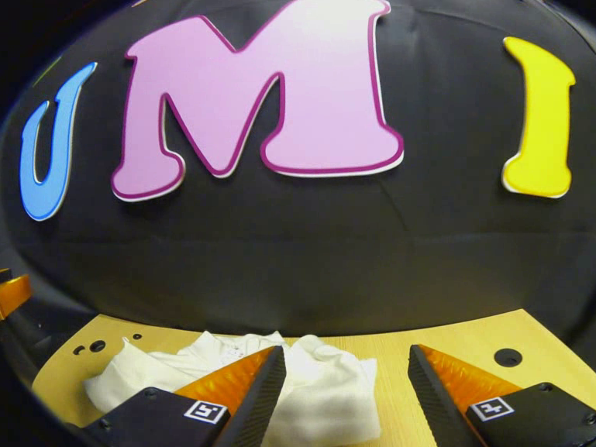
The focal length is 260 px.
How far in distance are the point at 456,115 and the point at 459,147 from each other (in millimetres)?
45

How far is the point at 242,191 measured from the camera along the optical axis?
0.910ft

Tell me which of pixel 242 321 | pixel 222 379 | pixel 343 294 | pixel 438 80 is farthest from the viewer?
pixel 242 321

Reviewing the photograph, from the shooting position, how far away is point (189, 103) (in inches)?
9.05

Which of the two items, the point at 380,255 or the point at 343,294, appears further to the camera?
the point at 343,294

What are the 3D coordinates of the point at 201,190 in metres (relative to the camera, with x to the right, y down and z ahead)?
(-0.116, -0.046, 0.278)

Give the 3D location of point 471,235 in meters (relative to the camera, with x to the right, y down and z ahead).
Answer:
(0.239, 0.015, 0.286)

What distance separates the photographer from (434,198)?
0.268 meters

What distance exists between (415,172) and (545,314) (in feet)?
1.739

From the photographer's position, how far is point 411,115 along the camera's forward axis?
230 mm

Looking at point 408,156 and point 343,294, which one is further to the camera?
point 343,294

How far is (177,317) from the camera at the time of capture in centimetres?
41.7

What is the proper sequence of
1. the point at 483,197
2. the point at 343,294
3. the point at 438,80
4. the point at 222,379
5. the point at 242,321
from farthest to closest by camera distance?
the point at 242,321, the point at 343,294, the point at 483,197, the point at 438,80, the point at 222,379

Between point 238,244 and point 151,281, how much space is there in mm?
202

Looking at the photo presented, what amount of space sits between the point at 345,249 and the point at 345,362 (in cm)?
19.6

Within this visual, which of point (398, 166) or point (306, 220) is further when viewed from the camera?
point (306, 220)

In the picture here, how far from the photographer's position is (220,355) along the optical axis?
36.4cm

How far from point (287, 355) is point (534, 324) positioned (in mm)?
493

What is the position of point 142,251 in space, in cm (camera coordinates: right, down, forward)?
(-24.5, 4.1, 33.1)

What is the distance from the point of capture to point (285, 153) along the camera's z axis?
25.4 cm

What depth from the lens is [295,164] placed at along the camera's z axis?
259mm

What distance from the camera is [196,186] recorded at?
27.5cm

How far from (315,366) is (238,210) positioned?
0.910 ft
